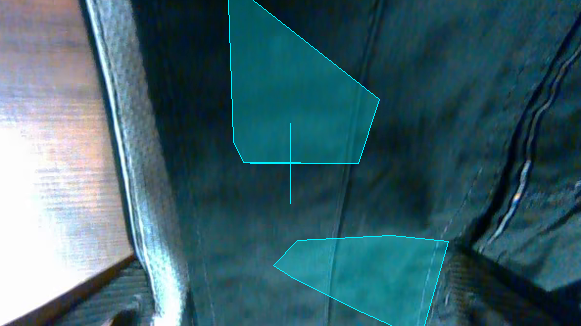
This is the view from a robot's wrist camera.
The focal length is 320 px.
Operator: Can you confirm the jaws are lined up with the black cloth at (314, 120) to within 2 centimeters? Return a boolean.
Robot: false
